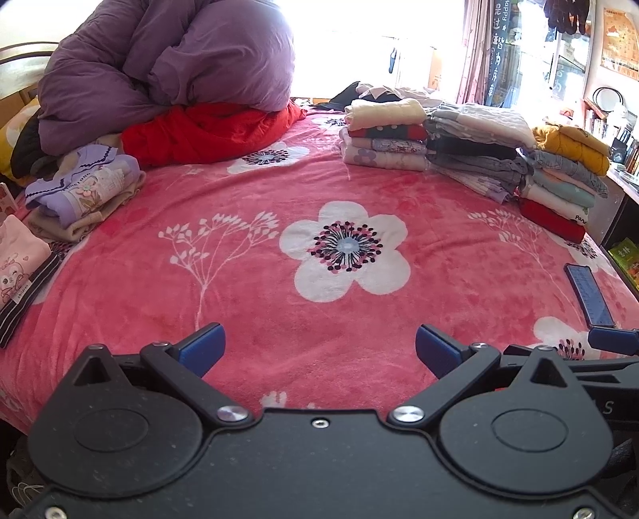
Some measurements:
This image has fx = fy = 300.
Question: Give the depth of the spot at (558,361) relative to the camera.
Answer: 2.7 inches

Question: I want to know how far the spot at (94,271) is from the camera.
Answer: 14.6 inches

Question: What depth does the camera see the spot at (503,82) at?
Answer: 63.7 inches

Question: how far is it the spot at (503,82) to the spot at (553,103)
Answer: 21.9 inches

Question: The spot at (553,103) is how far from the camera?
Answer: 47.5 inches

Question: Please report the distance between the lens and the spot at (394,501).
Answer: 1.4 inches

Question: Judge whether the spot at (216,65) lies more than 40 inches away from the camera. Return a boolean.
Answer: false

